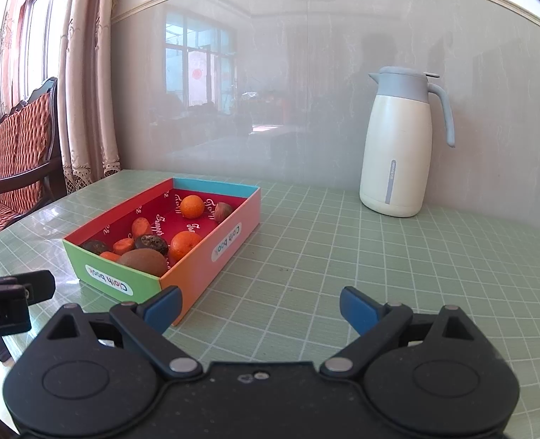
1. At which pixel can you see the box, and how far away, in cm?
column 204, row 249, 25.4 cm
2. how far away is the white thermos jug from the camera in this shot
39.0 cm
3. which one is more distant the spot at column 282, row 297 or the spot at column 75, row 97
The spot at column 75, row 97
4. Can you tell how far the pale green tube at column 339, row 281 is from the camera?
No pale green tube in this image
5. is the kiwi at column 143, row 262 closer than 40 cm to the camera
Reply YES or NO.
YES
